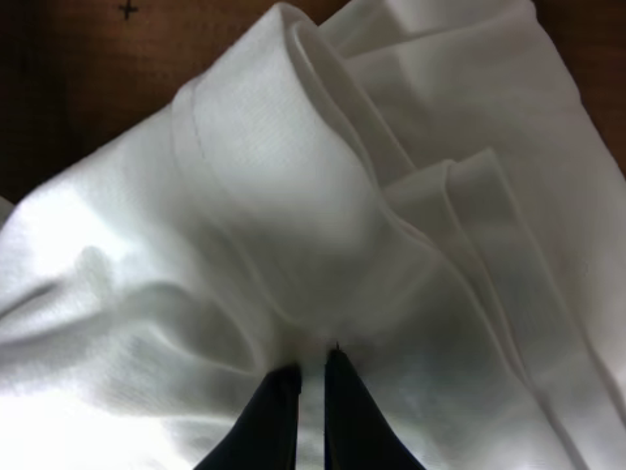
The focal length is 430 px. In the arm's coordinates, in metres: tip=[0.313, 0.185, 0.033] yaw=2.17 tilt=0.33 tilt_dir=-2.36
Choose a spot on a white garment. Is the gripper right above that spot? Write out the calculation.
White garment: at (365, 197)
Where the gripper would land: (310, 388)
Gap right in the image ≈ 0.011 m
Gap up in the image ≈ 0.043 m
Image right, in the arm's axes = (cos(yaw), sin(yaw)) = (cos(2.17), sin(2.17)) = (-0.564, 0.826)
Image up, in the arm's axes = (-sin(yaw), cos(yaw)) = (-0.826, -0.564)
Move = gap right × image right + gap up × image up = 0.011 × (-0.564, 0.826) + 0.043 × (-0.826, -0.564) = (-0.042, -0.015) m
Target = tip + move = (0.313, 0.185) + (-0.042, -0.015) = (0.271, 0.170) m
Length of the move = √((-0.042)² + (-0.015)²) = 0.045 m
Lined up (within 0.02 m)? 0.045 ≥ 0.02, so no
